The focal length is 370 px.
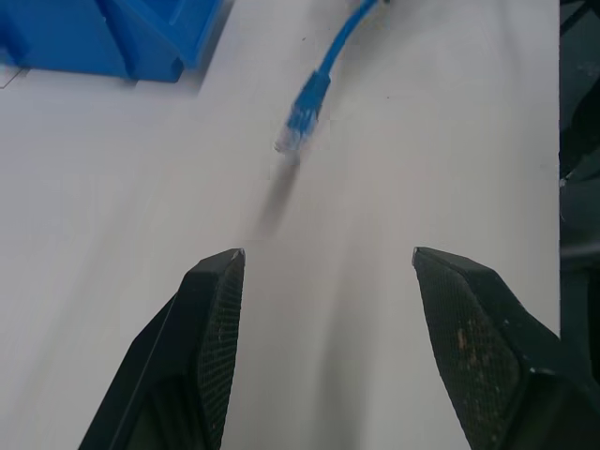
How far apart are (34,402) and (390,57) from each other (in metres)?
0.29

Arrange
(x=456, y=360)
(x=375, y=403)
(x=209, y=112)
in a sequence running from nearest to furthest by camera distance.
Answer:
(x=456, y=360) < (x=375, y=403) < (x=209, y=112)

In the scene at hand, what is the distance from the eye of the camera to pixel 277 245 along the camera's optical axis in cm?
19.9

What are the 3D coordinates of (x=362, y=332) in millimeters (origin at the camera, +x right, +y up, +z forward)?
(30, -51, 178)

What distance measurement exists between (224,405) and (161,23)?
213mm

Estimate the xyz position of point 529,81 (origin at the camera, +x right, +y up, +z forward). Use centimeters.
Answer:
(15.8, 10.0, 25.1)

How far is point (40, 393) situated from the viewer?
16.8 centimetres

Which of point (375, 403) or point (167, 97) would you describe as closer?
point (375, 403)

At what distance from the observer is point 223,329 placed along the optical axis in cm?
7.5

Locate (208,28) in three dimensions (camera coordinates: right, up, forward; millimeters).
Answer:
(-60, 131, 244)

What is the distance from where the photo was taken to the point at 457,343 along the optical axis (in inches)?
2.99

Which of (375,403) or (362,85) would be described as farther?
(362,85)

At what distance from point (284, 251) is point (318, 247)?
1.8 centimetres

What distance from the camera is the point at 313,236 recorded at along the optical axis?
0.661ft

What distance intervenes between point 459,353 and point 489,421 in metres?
0.01

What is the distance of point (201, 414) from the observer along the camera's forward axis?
0.206 ft

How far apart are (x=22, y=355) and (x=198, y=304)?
16.3 cm

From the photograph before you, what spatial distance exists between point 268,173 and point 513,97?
17.3 cm

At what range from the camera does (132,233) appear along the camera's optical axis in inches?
8.02

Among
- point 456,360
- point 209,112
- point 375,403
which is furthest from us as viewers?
point 209,112

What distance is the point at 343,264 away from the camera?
0.638 feet

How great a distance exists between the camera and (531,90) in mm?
249

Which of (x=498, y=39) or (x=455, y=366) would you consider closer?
(x=455, y=366)
